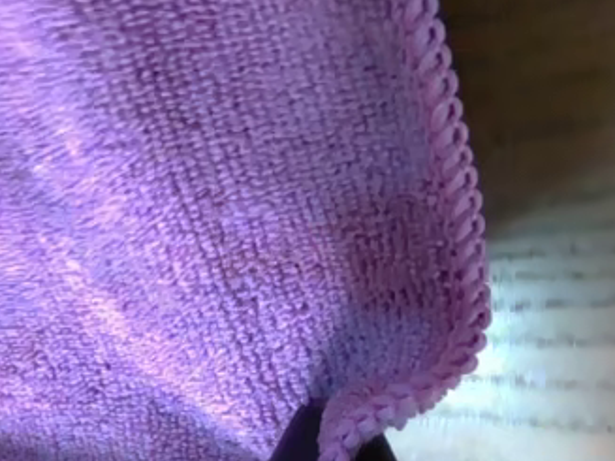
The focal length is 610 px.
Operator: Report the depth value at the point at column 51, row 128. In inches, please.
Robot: Depth: 3.5 inches.
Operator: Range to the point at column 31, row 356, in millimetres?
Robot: Maybe 117 millimetres.
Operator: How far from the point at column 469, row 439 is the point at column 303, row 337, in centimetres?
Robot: It comes to 4.0 centimetres.
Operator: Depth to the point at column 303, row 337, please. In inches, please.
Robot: About 3.8 inches.
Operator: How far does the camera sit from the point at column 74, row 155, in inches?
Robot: It's about 3.6 inches away.
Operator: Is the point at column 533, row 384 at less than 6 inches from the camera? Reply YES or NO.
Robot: YES.
